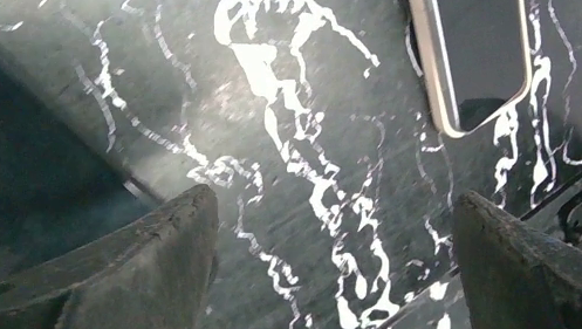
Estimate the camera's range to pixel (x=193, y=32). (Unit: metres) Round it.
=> About 0.22m.
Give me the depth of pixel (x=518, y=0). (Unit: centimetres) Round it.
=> Depth: 28cm.
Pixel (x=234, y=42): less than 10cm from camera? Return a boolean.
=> false
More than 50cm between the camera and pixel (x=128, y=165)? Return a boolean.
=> false
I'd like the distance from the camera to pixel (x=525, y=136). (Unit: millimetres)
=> Close to 337mm.
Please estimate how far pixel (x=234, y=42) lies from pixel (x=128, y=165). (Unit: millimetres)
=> My estimate is 70mm.
